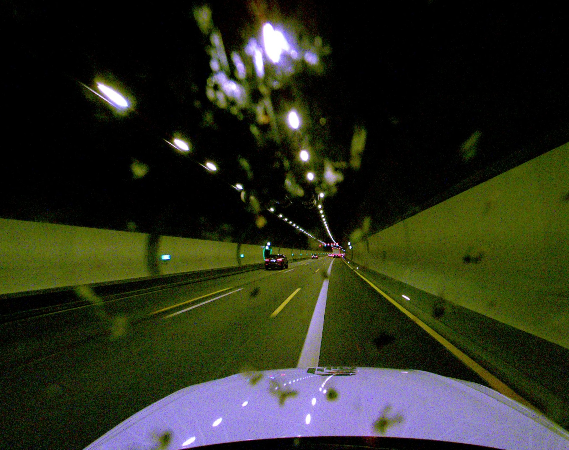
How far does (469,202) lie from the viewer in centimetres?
729

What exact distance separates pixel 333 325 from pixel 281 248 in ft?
223

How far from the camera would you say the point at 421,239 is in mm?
11710

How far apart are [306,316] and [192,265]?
23408mm

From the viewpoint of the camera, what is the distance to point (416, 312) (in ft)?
23.0

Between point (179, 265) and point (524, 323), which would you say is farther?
point (179, 265)

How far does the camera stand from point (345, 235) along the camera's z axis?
60088 millimetres

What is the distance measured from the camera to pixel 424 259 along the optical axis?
1128 cm

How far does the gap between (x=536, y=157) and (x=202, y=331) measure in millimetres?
7137

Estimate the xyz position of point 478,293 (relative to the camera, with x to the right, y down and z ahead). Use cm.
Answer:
(466, 161, 657)

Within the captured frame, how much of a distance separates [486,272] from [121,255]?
20.2 metres

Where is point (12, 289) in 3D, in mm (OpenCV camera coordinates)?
(-10792, 2648, 13811)

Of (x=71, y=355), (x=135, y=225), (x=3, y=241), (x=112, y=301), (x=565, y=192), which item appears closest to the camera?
(x=565, y=192)

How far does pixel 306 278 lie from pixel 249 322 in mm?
12810

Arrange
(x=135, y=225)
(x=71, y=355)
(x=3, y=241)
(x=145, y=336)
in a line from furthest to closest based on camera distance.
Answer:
1. (x=135, y=225)
2. (x=3, y=241)
3. (x=145, y=336)
4. (x=71, y=355)

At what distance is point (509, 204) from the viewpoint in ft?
18.4

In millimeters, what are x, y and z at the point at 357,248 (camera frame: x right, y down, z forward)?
(11377, 3538, 45134)

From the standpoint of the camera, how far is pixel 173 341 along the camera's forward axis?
238 inches

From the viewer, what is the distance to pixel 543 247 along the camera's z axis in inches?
183

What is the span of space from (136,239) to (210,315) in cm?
1533

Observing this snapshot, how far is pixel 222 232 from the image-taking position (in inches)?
1382

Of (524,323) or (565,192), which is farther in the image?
(524,323)

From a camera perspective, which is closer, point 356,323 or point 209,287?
point 356,323
